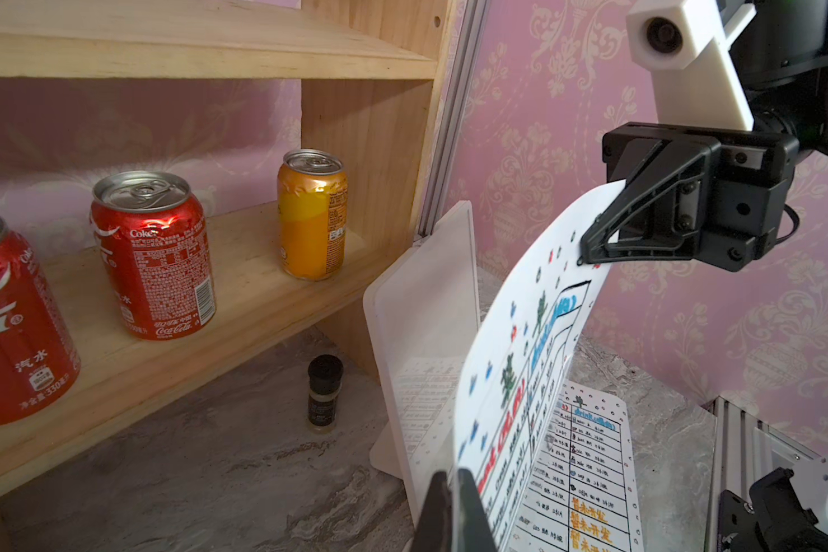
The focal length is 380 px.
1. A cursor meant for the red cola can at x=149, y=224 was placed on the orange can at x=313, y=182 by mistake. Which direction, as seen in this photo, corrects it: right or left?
left
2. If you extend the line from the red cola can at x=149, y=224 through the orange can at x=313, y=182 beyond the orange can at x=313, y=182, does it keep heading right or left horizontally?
right
